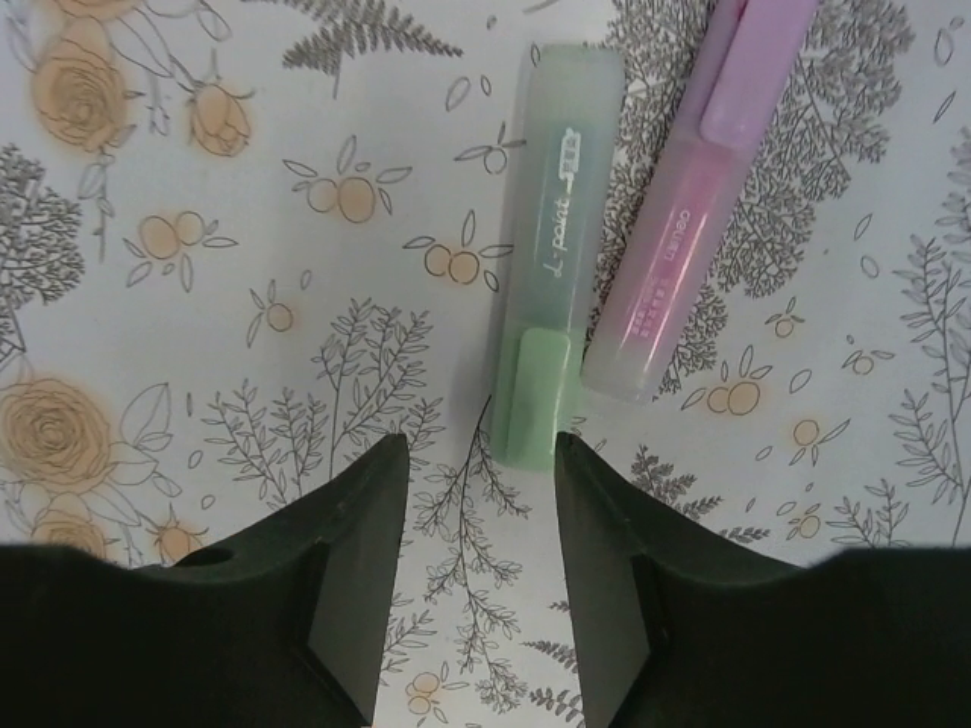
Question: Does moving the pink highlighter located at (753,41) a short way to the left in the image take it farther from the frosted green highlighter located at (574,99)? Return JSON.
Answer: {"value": "no"}

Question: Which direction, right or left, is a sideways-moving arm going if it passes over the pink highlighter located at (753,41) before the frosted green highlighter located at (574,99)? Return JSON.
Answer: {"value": "left"}

